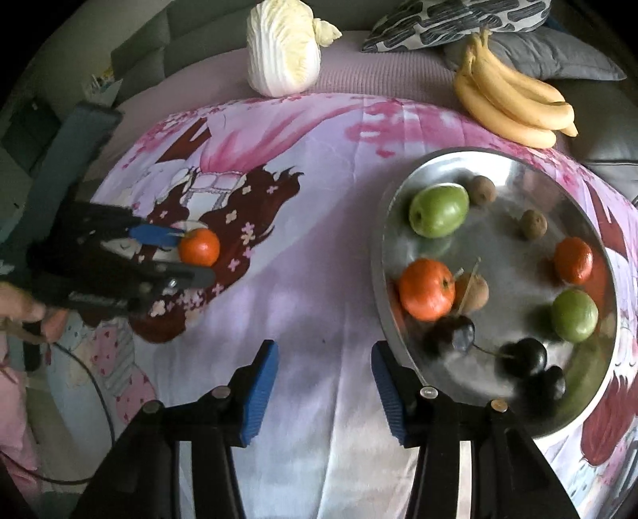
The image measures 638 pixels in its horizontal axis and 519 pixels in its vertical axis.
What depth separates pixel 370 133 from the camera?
22.1cm

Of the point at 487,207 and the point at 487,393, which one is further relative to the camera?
the point at 487,207

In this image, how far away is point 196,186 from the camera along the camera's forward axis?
23.5 centimetres

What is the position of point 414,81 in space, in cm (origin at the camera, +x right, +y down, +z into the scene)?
(14.5, -31.9, 27.5)

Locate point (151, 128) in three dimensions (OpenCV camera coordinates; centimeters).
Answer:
(-37.0, -32.7, 35.0)

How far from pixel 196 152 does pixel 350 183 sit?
22.2 cm

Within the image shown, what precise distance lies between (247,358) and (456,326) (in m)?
0.140

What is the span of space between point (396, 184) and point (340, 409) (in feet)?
0.512

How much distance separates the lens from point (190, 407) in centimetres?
6.8

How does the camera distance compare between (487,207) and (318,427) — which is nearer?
(318,427)

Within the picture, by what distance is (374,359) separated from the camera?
11.2 centimetres

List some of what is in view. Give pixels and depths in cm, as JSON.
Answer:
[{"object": "shiny steel tray", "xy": [514, 168], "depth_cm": 16.0}]

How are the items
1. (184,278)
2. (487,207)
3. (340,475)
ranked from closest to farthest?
(340,475)
(184,278)
(487,207)

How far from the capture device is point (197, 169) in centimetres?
24.6

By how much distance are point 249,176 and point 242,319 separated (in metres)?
0.148

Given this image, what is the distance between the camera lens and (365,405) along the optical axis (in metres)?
0.136

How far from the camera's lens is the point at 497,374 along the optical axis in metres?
0.127

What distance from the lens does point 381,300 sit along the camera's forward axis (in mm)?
130
